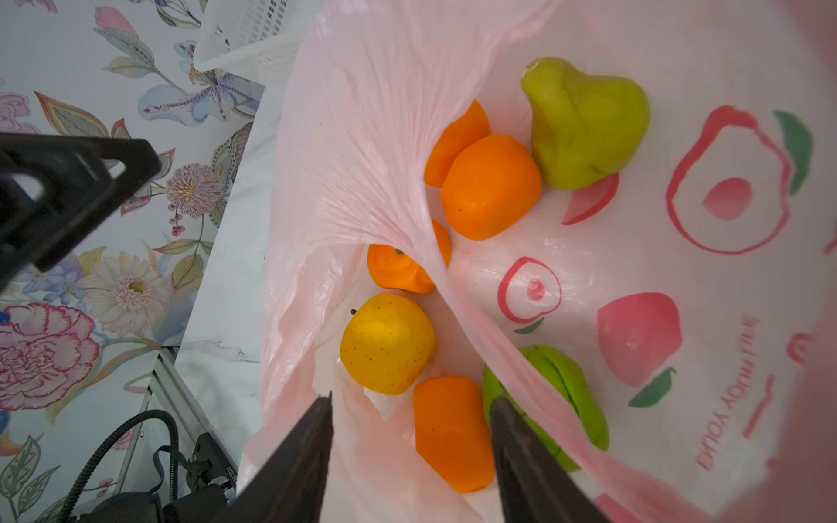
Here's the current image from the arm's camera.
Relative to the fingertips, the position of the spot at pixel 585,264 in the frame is higher.
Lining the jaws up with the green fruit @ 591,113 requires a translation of 10.9 cm to the right and 7.8 cm up.
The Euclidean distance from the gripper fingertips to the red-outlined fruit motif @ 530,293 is 16.7 cm.
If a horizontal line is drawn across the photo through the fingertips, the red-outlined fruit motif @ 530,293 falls above it.
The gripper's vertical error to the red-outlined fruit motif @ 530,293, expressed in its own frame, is 4.3 cm down.
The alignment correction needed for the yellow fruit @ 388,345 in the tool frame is 1.7 cm to the left and 6.9 cm down.
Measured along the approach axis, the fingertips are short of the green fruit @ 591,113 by 13.1 cm.
